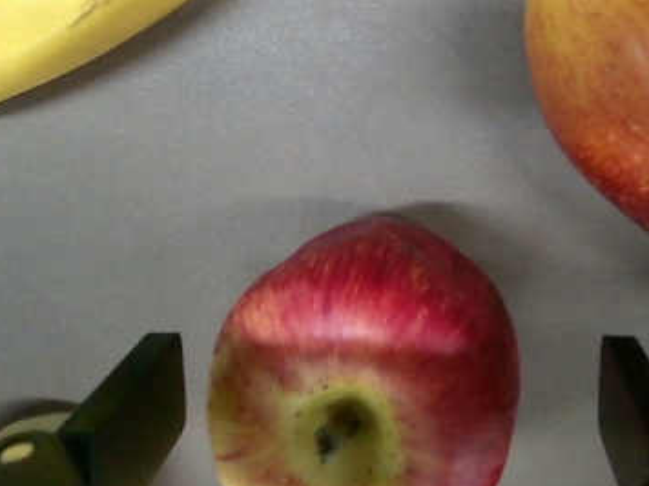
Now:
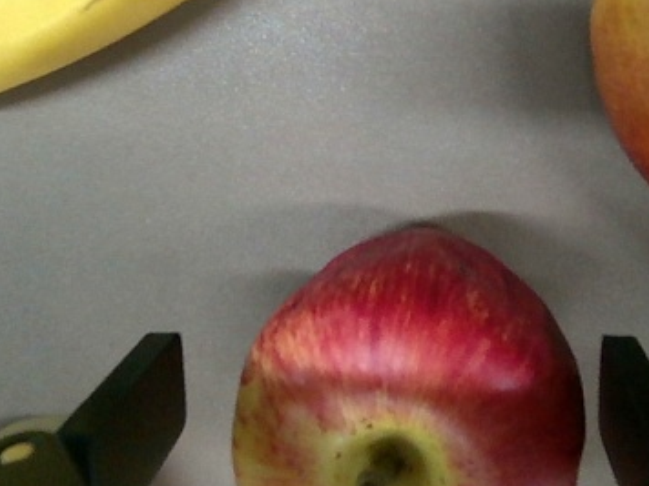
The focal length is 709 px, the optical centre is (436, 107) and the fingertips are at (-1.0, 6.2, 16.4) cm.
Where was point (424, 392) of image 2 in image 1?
[370, 355]
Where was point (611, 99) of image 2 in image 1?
[541, 96]
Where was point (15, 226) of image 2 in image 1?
[16, 224]
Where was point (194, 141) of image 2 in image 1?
[177, 142]
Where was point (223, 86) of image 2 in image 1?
[203, 92]
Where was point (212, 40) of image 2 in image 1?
[192, 51]
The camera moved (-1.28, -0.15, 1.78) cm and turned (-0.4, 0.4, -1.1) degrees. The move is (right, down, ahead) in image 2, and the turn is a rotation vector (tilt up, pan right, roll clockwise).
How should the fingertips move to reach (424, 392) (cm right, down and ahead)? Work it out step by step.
Same point in image 1: (370, 355)
Lens distortion: small
Corrected for the turn = (370, 355) rotated by (0.4, -0.4, 1.1) degrees = (360, 348)
Disparity in x = 360 - 424 = -64 px
Pixels from centre = 360 - 436 = -76 px
Depth = (focal length × move right - pixels from centre × move ahead) / disparity = (709 × (-1.28) - (-76) × 1.78) / (-64) = (-907.52 - (-135.28)) / (-64) = -772.24 / (-64) = 12.1 cm
Right of the camera = (x - centre x) × depth / focal length = (424 - 436) × 12.1 / 709 = -0.2 cm
Down from the camera = (y - centre y) × depth / focal length = (392 - 107) × 12.1 / 709 = 4.9 cm
From the fingertips = (right, down, depth) - fingertips = (-0.2, 4.9, 12.1) - (-1.0, 6.2, 16.4) = (0.8, -1.3, -4.3) cm
Would the fingertips close on that exact spot? maybe
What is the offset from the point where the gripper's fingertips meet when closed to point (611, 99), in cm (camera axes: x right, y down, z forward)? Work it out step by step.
Same point in image 1: (541, 96)
Lens distortion: small
Corrected for the turn = (541, 96) rotated by (0.4, -0.4, 1.1) degrees = (536, 93)
Disparity in x = 536 - 611 = -75 px
Pixels from centre = 536 - 436 = 100 px
Depth = (focal length × move right - pixels from centre × move ahead) / disparity = (709 × (-1.28) - 100 × 1.78) / (-75) = (-907.52 - 178) / (-75) = -1085.52 / (-75) = 14.5 cm
Right of the camera = (x - centre x) × depth / focal length = (611 - 436) × 14.5 / 709 = 3.6 cm
Down from the camera = (y - centre y) × depth / focal length = (99 - 107) × 14.5 / 709 = -0.2 cm
From the fingertips = (right, down, depth) - fingertips = (3.6, -0.2, 14.5) - (-1.0, 6.2, 16.4) = (4.6, -6.4, -1.9) cm
Would the fingertips close on that exact spot? no
